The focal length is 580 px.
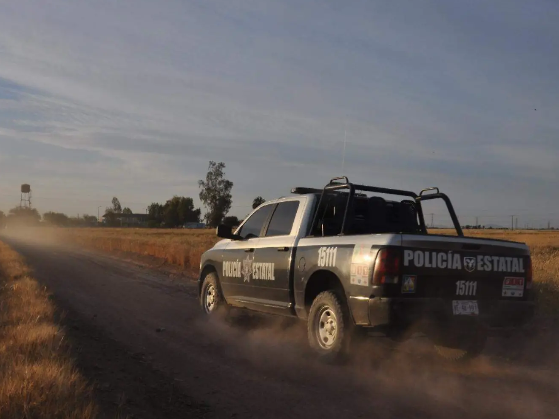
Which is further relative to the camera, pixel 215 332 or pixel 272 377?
pixel 215 332

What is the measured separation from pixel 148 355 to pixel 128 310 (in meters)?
3.60

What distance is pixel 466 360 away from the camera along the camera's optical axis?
653 cm

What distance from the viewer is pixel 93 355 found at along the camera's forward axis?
6.51m

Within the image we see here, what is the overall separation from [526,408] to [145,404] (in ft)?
10.5

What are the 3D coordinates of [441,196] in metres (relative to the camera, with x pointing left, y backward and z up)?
(-2.19, -7.75, 0.17)

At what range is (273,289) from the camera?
7.61 meters

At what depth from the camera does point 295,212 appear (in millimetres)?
7689

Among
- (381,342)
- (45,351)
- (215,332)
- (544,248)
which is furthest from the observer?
(544,248)

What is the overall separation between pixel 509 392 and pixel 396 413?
133 centimetres

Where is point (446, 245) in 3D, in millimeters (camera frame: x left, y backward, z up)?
(-1673, -5743, -360)

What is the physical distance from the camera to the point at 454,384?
5.57 metres

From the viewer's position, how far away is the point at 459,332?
18.9 ft

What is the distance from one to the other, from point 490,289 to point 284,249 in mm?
2579

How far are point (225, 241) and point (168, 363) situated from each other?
345 cm

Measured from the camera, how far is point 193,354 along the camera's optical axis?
678cm

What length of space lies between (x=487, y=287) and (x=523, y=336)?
2342 mm

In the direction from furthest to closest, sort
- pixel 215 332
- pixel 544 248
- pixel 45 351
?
pixel 544 248
pixel 215 332
pixel 45 351

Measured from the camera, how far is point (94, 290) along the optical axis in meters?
13.0

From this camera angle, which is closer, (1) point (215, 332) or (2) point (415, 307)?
(2) point (415, 307)

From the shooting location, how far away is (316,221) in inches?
296

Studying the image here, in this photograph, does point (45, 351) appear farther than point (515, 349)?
No

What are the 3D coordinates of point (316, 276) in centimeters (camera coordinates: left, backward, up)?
(-43, -673, -78)
